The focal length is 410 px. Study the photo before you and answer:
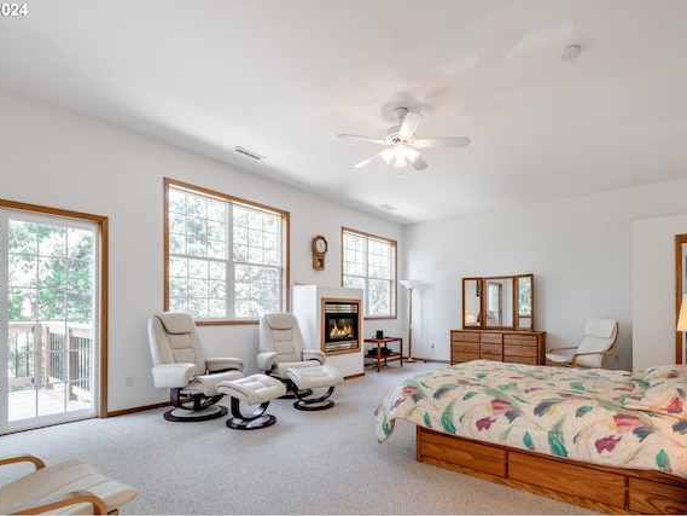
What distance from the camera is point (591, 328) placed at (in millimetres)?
6164

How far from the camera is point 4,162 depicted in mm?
3788

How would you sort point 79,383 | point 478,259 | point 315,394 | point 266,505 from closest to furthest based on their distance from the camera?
point 266,505 → point 79,383 → point 315,394 → point 478,259

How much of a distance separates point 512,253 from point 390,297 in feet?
8.81

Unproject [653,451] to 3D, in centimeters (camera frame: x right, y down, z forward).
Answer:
(165, 103, 212)

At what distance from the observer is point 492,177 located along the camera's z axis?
5706 millimetres

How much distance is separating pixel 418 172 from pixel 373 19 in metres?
3.16

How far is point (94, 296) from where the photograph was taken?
14.3 ft

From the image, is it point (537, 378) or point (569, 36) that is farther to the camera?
point (537, 378)

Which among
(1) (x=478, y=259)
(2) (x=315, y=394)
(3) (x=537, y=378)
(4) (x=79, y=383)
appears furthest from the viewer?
(1) (x=478, y=259)

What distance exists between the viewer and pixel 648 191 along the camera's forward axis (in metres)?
5.98

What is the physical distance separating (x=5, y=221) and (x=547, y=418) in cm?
472

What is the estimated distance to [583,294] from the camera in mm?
6566

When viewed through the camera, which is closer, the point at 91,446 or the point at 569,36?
the point at 569,36

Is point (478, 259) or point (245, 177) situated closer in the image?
point (245, 177)

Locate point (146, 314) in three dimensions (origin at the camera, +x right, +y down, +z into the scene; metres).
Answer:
(-2.21, 0.64, 4.70)

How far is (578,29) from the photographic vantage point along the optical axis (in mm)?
2616

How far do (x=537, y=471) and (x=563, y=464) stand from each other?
0.54 feet

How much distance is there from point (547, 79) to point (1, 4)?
3.84 metres

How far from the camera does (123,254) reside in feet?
14.9

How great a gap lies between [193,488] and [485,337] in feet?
18.7

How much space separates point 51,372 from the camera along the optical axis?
409cm

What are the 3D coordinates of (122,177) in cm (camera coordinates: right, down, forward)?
(-241, -88, 458)
